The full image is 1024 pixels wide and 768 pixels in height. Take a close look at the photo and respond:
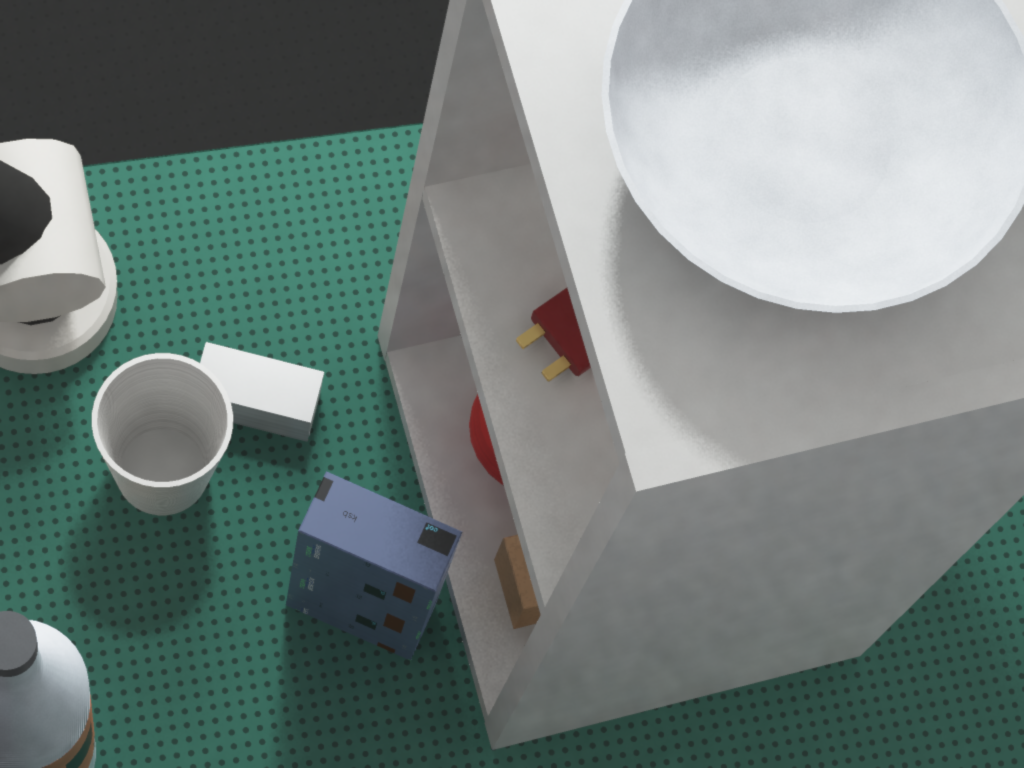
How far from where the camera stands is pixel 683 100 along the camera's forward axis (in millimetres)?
1298

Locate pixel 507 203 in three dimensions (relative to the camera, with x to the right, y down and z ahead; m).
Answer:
(-0.002, -0.096, 1.582)

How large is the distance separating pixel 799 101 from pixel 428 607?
0.475 metres

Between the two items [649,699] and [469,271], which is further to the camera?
[649,699]

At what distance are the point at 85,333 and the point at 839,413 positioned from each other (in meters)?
0.671

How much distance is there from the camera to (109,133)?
2545 mm

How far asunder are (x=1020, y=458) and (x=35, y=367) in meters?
0.676

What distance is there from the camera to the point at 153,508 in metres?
1.788

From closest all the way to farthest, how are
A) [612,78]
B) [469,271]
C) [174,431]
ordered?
[612,78] < [469,271] < [174,431]

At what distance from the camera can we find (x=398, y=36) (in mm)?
2603

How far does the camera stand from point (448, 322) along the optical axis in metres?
1.819

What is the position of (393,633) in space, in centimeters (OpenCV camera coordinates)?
(-7.0, 14.8, 175.8)

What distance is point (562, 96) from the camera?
1300 mm

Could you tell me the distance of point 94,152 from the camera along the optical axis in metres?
2.538

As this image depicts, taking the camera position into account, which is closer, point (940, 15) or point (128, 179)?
point (940, 15)

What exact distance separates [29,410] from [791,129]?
680mm

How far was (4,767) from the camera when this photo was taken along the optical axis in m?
1.597
